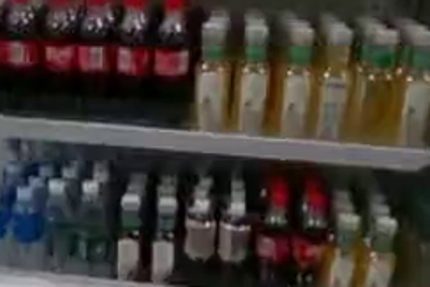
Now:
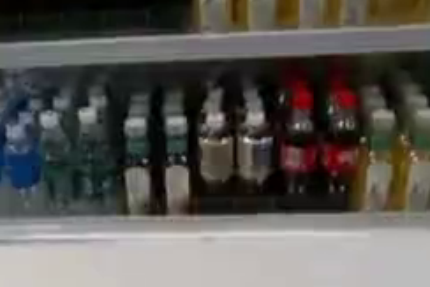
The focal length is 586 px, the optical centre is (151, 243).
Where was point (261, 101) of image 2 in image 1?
[244, 193]
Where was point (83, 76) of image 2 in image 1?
[90, 151]
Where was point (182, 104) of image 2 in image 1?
[175, 187]
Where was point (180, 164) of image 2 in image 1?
[167, 240]
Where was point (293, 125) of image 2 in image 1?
[269, 218]
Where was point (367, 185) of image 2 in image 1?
[331, 278]
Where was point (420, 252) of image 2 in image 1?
out of view
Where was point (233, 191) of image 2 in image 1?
[212, 269]
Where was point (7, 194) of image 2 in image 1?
[10, 247]
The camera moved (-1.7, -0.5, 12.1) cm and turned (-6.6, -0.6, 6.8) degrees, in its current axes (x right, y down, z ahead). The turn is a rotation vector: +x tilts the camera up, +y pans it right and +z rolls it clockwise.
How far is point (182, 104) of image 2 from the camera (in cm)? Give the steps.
In image 1: (175, 187)
Lens distortion: small
With the camera's turn undone = (175, 187) rotated by (6.6, 0.6, -6.8) degrees = (171, 115)
Parallax in x = 171 - 182 = -11 px
Pixels from centre = 171 - 151 = 20 px
Depth = (focal length * move right - pixels from centre * move ahead) / parallax = (586 * (-1.7) - 20 * 12.1) / (-11) = (-996.2 - 242) / (-11) = -1238.2 / (-11) = 112.6 cm
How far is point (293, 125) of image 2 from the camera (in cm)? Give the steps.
In image 1: (269, 218)
Lens distortion: small
With the camera's turn undone = (269, 218) rotated by (6.6, 0.6, -6.8) degrees = (269, 135)
Parallax in x = 269 - 293 = -24 px
Pixels from centre = 269 - 151 = 118 px
Depth = (focal length * move right - pixels from centre * move ahead) / parallax = (586 * (-1.7) - 118 * 12.1) / (-24) = (-996.2 - 1427.8) / (-24) = -2424 / (-24) = 101.0 cm
